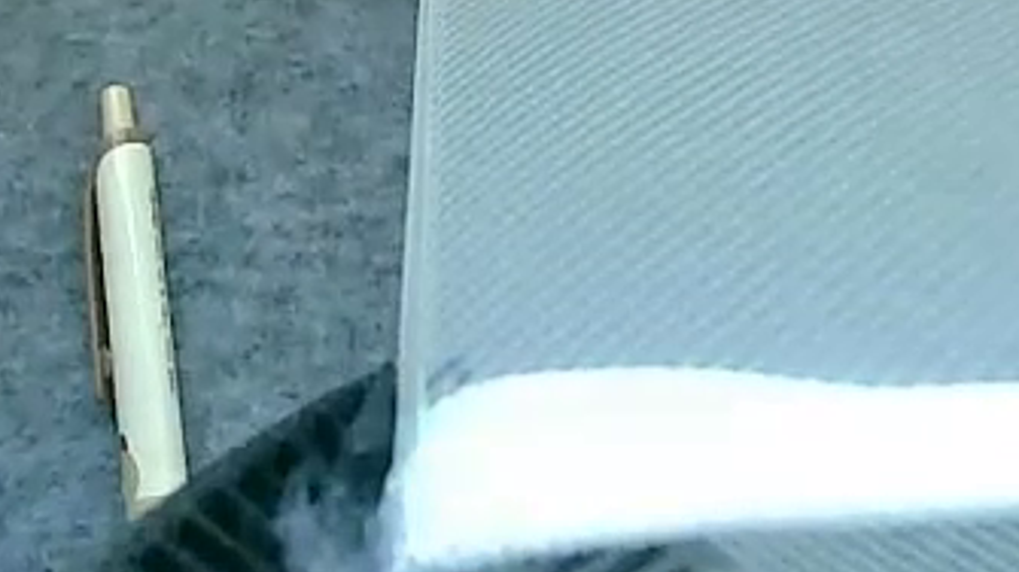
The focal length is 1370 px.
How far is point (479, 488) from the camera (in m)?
0.107
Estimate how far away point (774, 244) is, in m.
0.223
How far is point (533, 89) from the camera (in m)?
0.238
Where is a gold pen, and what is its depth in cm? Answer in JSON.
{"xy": [132, 311], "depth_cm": 23.2}
